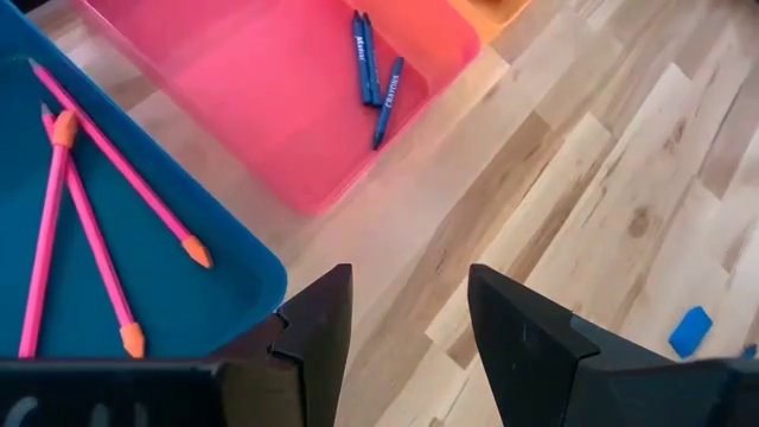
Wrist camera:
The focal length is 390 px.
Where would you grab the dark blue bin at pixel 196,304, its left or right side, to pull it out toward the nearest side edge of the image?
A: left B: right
A
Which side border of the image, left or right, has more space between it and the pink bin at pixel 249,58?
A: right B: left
A
